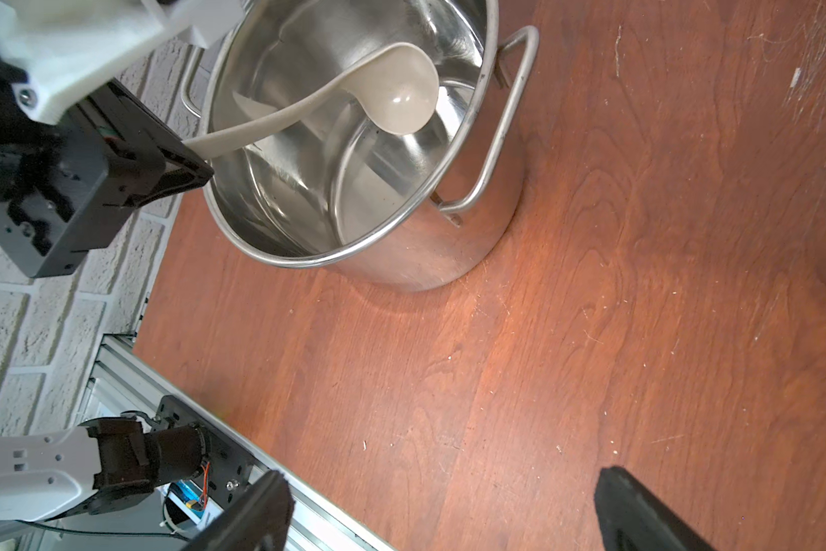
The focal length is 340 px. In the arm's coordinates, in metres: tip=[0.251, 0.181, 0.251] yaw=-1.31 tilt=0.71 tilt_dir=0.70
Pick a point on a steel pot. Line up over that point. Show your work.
Steel pot: pixel (350, 198)
Spot straight below the gripper: (537, 399)
Offset right in the picture ≈ -0.221 m
Offset up in the picture ≈ 0.218 m
Picture right, in the arm's axes = (cos(yaw), sin(yaw)) = (cos(-1.31), sin(-1.31)) = (0.258, -0.966)
Picture up, in the arm's axes = (-sin(yaw), cos(yaw)) = (0.966, 0.258)
Move = offset right · picture right + offset up · picture up = -0.221 · (0.258, -0.966) + 0.218 · (0.966, 0.258) = (0.154, 0.270) m
Goal = tip + move = (0.251, 0.181) + (0.154, 0.270) = (0.405, 0.451) m
Distance to move = √(0.154² + 0.270²) = 0.311 m
Lined up to begin with (within 0.02 m)? 0.311 ≥ 0.02, so no
